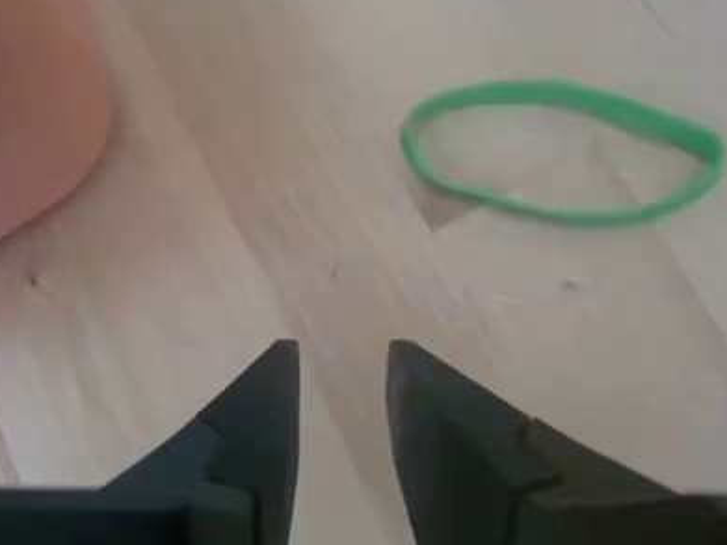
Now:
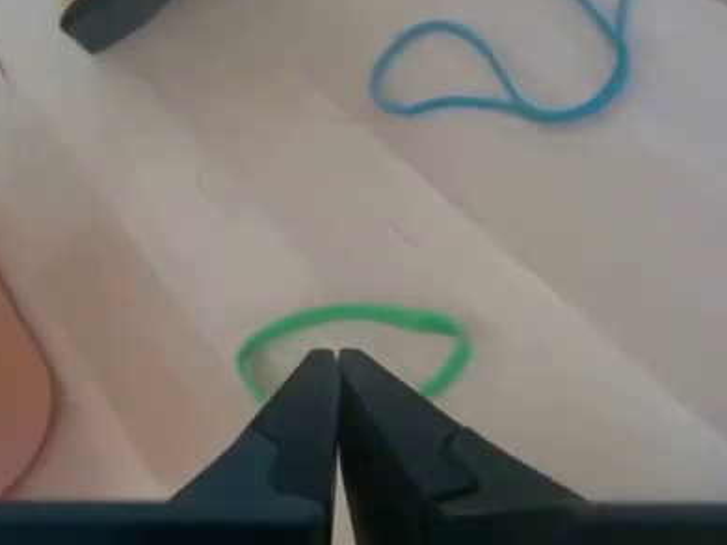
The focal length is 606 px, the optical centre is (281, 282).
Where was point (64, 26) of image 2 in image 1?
out of view
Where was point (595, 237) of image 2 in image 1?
out of view
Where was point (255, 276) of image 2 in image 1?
[441, 26]
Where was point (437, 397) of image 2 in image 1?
[659, 222]
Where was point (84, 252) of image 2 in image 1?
out of view
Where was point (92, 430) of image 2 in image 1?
[164, 173]
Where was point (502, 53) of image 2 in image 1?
out of view
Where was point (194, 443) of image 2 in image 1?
[315, 215]
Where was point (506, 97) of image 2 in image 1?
out of view
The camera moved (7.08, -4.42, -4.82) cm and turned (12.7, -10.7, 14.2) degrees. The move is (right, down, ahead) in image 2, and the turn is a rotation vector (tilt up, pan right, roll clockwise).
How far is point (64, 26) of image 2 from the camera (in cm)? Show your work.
Same point in image 1: out of view, so can't triangulate
Depth ≈ 27.4 cm
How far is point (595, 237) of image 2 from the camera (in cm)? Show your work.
Same point in image 1: out of view, so can't triangulate
Depth ≈ 17.1 cm
